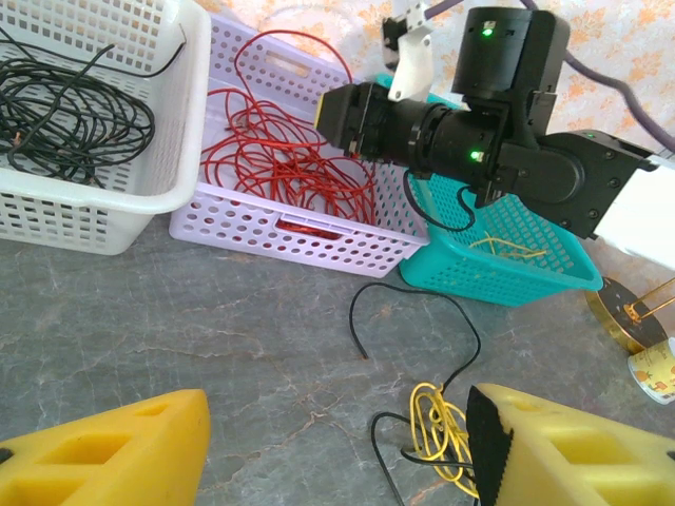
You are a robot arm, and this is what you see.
- By how much does the camera's distance to the teal basket located at column 506, row 285 exceed its distance to the worktop located at column 211, row 327? [inches] A rough figure will do.
= 6
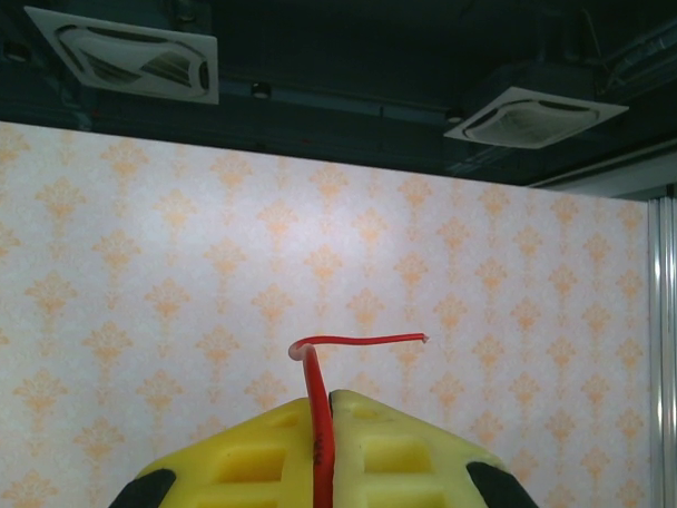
- By how much does the camera's distance to pixel column 521, row 165 exceed its distance to pixel column 345, row 285? [inches] A rough figure will do.
= 121
